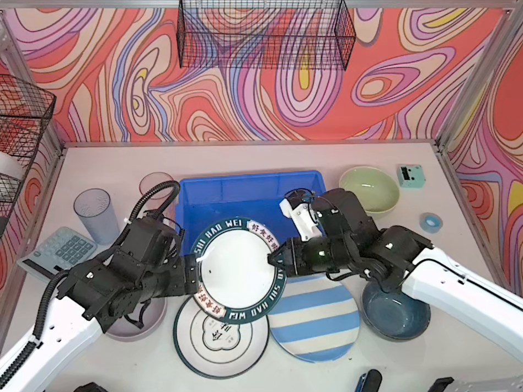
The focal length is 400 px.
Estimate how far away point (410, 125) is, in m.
1.26
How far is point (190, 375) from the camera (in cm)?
79.2
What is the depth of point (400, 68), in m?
1.10
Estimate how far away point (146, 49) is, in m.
1.05
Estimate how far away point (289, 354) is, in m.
0.83
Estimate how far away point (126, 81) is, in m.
1.11
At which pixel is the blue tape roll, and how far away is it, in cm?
(427, 228), 104.3 cm
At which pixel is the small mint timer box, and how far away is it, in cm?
(412, 176), 113.5 cm
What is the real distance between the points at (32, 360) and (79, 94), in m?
0.86
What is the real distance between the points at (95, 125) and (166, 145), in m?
0.22
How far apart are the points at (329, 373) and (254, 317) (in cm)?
22.7
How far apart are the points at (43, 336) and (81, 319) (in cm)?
4.3
